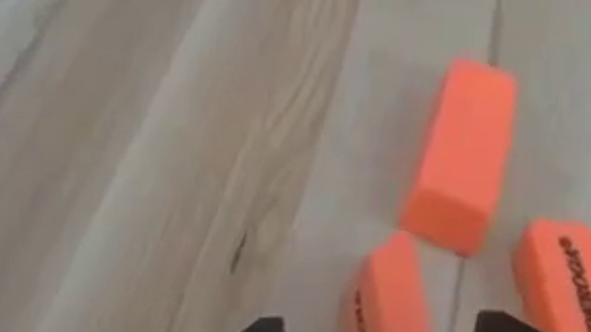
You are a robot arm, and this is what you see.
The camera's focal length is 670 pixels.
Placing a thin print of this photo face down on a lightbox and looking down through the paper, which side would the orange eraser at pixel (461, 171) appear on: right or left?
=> left
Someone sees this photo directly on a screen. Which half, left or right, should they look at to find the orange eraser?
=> right
